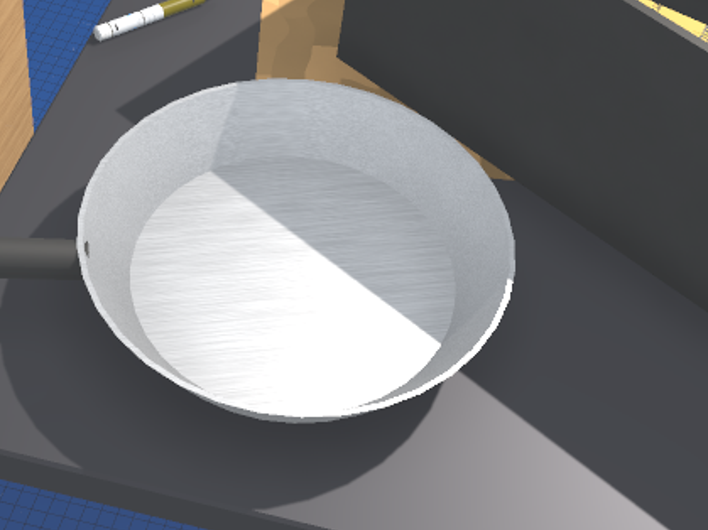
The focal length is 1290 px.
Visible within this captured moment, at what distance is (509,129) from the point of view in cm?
79.7

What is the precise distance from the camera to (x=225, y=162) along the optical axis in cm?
79.3

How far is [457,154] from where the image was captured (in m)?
0.77

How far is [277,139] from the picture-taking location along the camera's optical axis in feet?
2.62

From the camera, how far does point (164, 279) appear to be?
2.410ft

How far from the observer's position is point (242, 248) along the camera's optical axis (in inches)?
29.71

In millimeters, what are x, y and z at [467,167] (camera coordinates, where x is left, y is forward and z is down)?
(-68, 766, -58)

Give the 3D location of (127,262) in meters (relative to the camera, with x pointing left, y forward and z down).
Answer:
(0.126, 0.736, -0.002)

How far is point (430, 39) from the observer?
79.9 centimetres

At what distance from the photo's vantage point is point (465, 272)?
752 millimetres

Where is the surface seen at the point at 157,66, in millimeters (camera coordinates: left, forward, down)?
(128, 846, -130)

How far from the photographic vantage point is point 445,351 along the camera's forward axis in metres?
0.71
